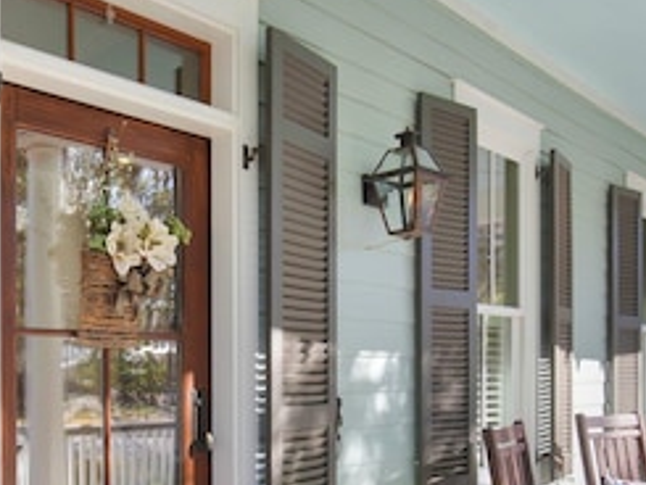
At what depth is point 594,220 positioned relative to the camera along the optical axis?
5.76 m

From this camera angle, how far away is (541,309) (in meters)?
4.95

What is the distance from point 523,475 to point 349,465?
2.98ft

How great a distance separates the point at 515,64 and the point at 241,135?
2.43 m

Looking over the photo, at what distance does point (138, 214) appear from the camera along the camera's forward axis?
8.40 ft

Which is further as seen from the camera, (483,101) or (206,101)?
(483,101)

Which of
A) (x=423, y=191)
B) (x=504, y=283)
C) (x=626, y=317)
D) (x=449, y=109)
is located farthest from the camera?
(x=626, y=317)

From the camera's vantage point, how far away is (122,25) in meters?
2.72

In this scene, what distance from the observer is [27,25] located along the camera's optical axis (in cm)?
241

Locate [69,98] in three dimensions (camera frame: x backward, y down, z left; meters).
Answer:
(-2.52, -0.43, 0.78)

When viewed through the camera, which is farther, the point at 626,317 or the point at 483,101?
the point at 626,317

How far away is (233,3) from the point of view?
2.94 meters

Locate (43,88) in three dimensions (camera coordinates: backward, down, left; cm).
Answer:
(-242, -45, 83)

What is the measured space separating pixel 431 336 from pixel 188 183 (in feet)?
4.85

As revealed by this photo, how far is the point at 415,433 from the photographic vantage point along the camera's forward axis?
3691 mm

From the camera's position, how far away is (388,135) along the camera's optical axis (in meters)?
3.74

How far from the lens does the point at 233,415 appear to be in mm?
2776

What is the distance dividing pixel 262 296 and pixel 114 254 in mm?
623

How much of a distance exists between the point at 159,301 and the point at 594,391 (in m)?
3.80

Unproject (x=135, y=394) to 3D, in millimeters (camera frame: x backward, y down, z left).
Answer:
(-2633, 498, 619)

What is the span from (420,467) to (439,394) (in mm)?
374

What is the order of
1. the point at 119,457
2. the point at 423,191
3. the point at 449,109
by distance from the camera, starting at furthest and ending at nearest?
the point at 449,109
the point at 423,191
the point at 119,457

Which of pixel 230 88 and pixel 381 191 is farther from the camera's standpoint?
pixel 381 191
